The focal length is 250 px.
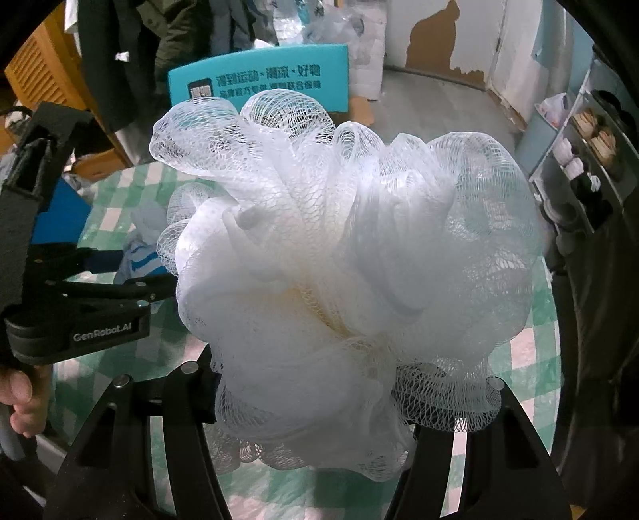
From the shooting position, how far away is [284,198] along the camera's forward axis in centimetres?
7.8

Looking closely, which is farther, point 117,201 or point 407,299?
point 117,201

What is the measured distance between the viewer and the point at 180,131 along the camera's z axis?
0.08 metres

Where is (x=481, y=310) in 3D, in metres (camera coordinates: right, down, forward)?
(0.058, 0.017, 0.067)

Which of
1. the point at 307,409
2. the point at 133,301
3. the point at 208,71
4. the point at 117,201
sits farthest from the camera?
the point at 208,71

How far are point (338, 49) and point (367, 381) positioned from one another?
460mm

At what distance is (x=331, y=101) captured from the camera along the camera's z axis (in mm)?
377

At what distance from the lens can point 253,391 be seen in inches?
2.59

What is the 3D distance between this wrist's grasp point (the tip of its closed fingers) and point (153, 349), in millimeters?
174

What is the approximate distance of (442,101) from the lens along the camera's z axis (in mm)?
940

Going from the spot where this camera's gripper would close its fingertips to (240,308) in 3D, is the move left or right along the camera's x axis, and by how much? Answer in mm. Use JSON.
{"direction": "left", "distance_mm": 23}

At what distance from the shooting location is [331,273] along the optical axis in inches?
2.97

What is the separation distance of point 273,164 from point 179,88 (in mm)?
458

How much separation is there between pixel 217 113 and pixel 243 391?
0.10m

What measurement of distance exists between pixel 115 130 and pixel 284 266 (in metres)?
0.68

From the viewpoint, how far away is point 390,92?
38.29 inches

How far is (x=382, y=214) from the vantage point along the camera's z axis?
6.9 cm

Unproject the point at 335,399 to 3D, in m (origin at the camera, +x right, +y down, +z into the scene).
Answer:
(0.008, 0.042, 0.065)

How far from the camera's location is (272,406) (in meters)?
0.06

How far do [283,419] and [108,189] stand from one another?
386 millimetres

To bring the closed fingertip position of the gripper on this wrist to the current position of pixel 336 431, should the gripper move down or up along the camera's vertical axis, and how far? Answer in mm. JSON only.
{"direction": "down", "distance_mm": 20}

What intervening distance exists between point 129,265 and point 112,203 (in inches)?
7.79

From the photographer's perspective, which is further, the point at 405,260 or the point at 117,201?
the point at 117,201

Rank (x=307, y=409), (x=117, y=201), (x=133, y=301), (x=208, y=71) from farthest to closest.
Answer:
(x=208, y=71) > (x=117, y=201) > (x=133, y=301) > (x=307, y=409)

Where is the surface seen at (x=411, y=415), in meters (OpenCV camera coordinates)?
(0.032, 0.049, 0.062)

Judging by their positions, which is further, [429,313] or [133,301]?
[133,301]

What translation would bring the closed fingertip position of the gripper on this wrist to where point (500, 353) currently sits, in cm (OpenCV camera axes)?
(17.0, 4.8, 3.0)
